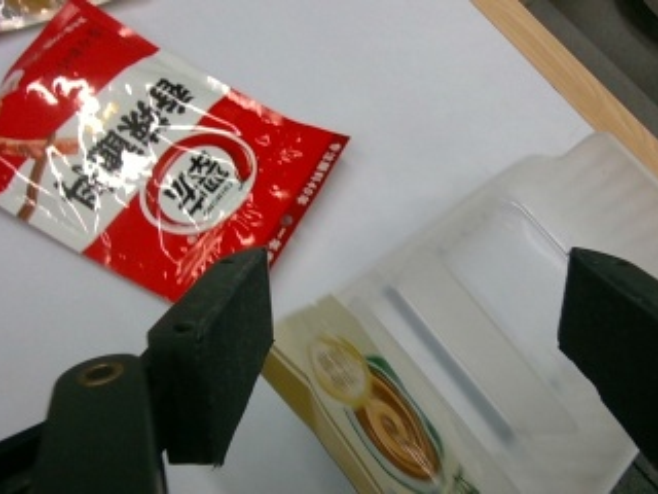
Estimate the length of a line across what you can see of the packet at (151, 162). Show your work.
Physical size ≈ 20.2 cm
Edges: (3, 85), (289, 234)
Apparent size = √((289 - 3)² + (234 - 85)²) = 322 px
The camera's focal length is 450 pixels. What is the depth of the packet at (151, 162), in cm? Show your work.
Distance = focal length · physical size / apparent size = 450 · 20.2 / 322 = 28.2 cm
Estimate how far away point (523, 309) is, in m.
0.319
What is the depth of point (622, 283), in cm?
8.2
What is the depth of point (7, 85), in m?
0.281
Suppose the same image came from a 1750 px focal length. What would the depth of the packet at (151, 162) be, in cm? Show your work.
Distance = focal length · physical size / apparent size = 1750 · 20.2 / 322 = 109.8 cm
